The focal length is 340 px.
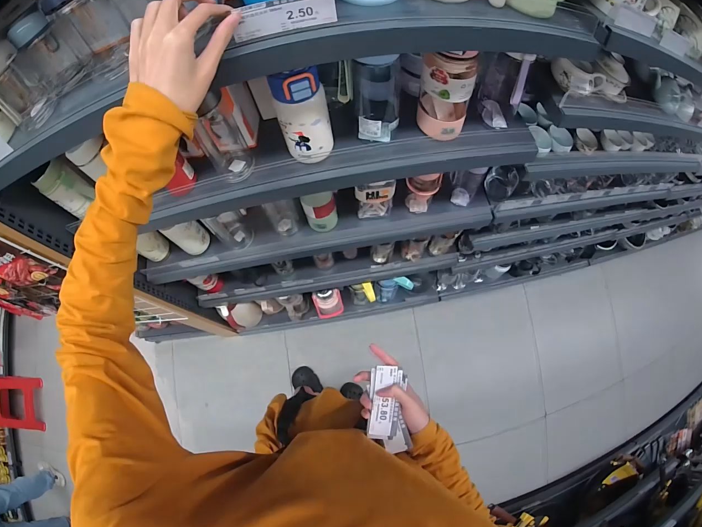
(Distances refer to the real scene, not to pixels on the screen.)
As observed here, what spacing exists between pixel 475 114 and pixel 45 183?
2.462 feet

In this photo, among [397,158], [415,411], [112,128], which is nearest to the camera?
[112,128]

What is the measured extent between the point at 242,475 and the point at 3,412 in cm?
257.5

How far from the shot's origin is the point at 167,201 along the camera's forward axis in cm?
50.4

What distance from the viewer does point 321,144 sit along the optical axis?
1.585 ft

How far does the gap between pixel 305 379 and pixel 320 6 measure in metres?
1.44

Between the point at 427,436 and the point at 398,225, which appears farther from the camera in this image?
the point at 398,225

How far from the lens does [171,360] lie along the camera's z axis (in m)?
1.47

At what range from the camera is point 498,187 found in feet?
2.54

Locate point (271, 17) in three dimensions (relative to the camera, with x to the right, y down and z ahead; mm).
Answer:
(-63, -229, 249)

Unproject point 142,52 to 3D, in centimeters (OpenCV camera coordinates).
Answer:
(-16.1, -17.6, 19.8)

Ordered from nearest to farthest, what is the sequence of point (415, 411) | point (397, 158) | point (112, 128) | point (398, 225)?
point (112, 128) < point (415, 411) < point (397, 158) < point (398, 225)

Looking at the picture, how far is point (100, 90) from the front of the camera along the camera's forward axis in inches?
10.83

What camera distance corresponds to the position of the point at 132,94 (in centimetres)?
21.4

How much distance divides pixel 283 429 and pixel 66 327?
1.353ft

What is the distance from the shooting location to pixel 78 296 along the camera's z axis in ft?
0.76

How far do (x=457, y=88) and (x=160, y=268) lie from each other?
30.07 inches

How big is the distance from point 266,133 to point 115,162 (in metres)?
0.36

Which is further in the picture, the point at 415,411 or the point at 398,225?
the point at 398,225

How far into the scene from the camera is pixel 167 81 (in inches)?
8.21

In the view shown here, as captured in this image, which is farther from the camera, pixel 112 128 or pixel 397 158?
pixel 397 158

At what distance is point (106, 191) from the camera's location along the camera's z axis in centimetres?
22.4

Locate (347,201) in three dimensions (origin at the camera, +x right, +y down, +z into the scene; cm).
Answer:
(-0.5, -14.0, 77.2)
